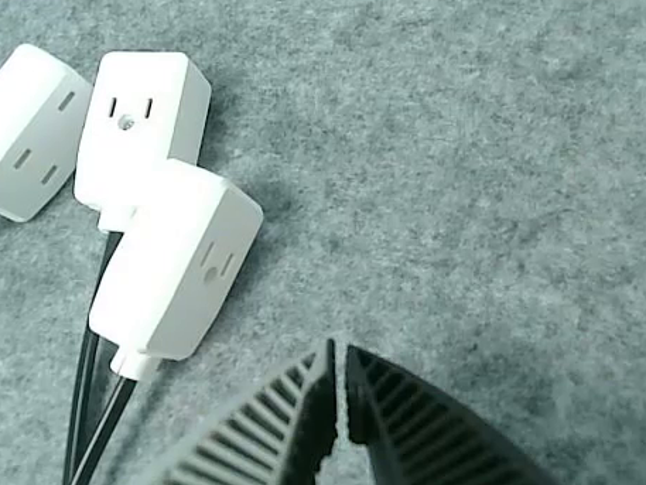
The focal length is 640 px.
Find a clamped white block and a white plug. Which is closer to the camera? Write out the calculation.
Clamped white block: at (171, 270), depth ≈ 16.0 cm
White plug: at (147, 115), depth ≈ 18.9 cm
Depths: 16.0 < 18.9
Closer to the camera: clamped white block
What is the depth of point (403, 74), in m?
0.20
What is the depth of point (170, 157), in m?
0.19
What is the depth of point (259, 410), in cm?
10.5
